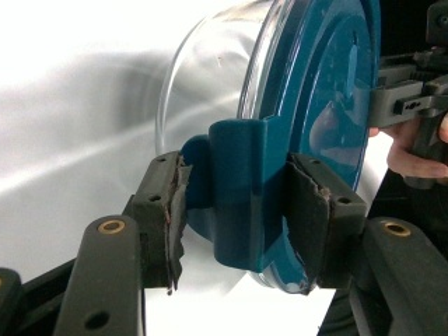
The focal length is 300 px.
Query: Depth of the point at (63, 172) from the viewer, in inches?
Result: 5.4 in.
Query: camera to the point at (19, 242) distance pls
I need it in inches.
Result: 4.5 in.
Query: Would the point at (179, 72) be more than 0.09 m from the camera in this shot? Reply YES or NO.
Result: YES.
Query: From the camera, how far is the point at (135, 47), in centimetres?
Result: 19.7 cm.
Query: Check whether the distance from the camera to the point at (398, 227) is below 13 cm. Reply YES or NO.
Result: YES.
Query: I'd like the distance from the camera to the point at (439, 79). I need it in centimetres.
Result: 20.1 cm.
